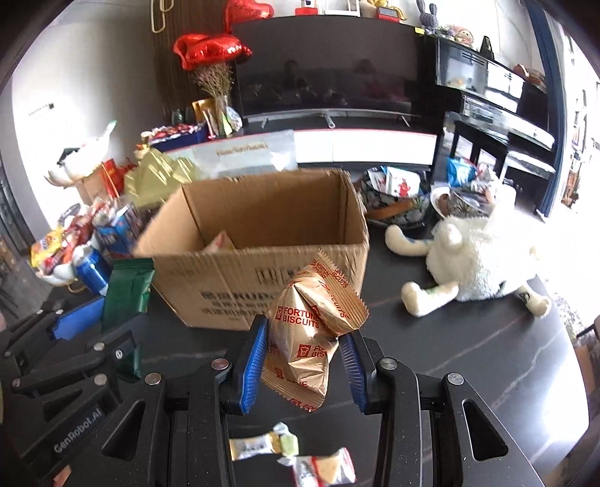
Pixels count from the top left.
Query: Need the closer of the biscuit bag at (308, 330) and pixel (410, 156) to the camera.
Result: the biscuit bag at (308, 330)
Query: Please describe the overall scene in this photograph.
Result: The scene is an indoor room with a dark table holding an open cardboard box, a white plush toy and numerous packaged snacks. In the foreground, black gripper arms with blue tips are positioned on either side of a gold biscuit wrapper. A large dark television screen and red balloons are visible in the background.
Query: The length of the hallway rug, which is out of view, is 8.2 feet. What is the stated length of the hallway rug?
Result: The stated length of the hallway rug is 8.2 feet.
Query: Between pixel (156, 330) and pixel (488, 157), how much farther out is the latter?
Result: 89.9 centimeters
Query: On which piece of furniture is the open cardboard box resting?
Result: The open cardboard box is resting on a dark table.
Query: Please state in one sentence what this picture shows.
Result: The picture shows a robotic gripper with a gold-wrapped biscuit packet between its blue tips, above a table of snacks and other items.
Query: Can you tell how far the plush toy at (476, 259) is from the camera?
Result: 25.2 centimeters
Query: Find the distance between pixel (262, 183) and the plush toy at (476, 259).
Result: 31.2 centimeters
